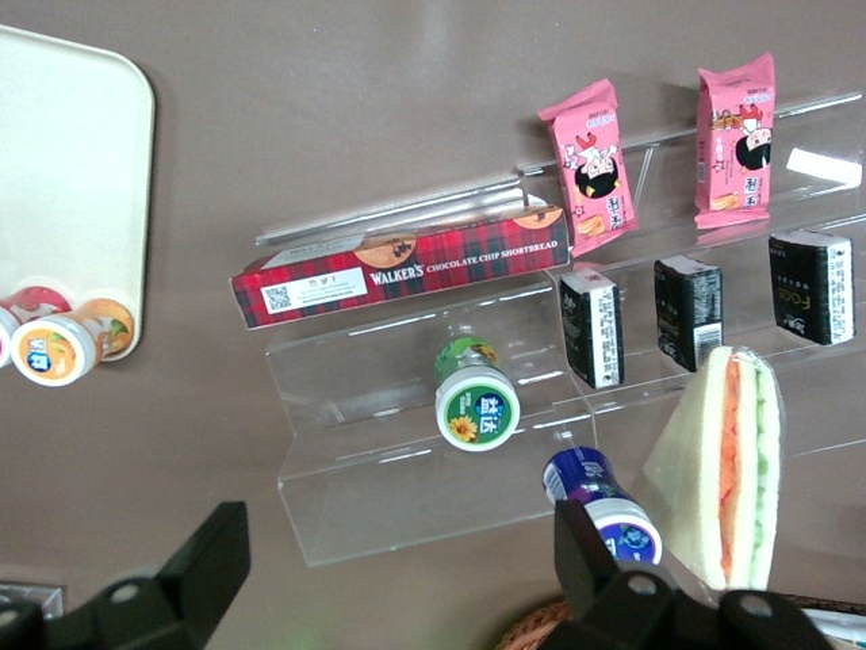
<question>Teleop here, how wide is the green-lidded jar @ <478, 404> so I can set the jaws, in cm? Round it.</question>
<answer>5 centimeters</answer>
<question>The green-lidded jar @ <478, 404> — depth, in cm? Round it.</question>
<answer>34 centimeters</answer>
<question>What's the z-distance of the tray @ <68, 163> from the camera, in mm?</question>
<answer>440 millimeters</answer>
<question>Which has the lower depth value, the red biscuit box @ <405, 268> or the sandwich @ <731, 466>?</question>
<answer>the sandwich</answer>
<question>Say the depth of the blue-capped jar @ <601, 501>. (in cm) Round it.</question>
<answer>31 centimeters</answer>
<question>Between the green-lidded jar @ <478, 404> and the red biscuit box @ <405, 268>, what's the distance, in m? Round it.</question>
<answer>0.11 meters</answer>
